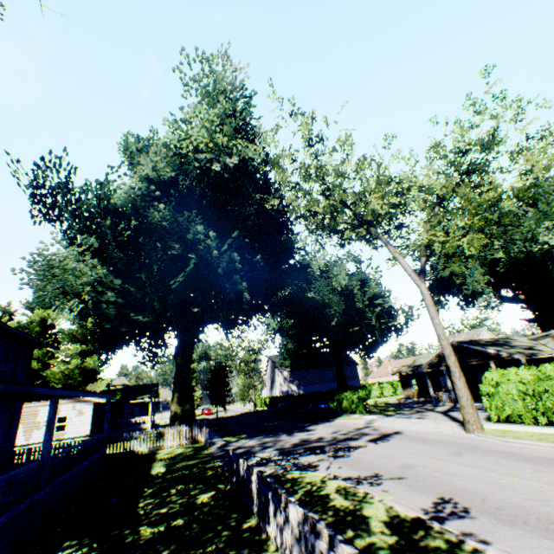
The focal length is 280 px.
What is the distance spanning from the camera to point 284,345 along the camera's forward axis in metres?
56.1

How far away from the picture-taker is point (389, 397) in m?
47.0

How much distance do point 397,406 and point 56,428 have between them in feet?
125

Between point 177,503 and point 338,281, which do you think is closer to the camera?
point 177,503

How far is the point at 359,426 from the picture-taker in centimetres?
2203

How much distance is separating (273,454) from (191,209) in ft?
55.4

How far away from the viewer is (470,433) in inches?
595

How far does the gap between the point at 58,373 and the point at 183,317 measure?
25771 mm

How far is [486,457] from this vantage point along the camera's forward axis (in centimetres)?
1111

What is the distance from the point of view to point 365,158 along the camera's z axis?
1781 cm

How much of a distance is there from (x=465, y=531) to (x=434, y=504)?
1556 millimetres

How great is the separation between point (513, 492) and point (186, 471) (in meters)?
14.1

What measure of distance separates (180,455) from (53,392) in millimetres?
12079

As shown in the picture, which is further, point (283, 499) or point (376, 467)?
point (376, 467)

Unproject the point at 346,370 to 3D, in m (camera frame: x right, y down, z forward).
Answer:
(16.70, 22.51, 66.38)

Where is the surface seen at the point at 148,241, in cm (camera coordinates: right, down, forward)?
(-857, -240, 1847)

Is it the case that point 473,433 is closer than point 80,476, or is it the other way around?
point 80,476

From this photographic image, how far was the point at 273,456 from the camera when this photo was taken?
15.5 meters

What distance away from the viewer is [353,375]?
66.5m

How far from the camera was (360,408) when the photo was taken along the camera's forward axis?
29625 millimetres

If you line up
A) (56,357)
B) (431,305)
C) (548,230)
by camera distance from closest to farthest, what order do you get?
1. (431,305)
2. (548,230)
3. (56,357)

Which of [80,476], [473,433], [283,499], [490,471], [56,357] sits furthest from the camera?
[56,357]

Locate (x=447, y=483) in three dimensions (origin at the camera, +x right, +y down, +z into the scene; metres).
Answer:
(5.60, 6.77, 9.08)
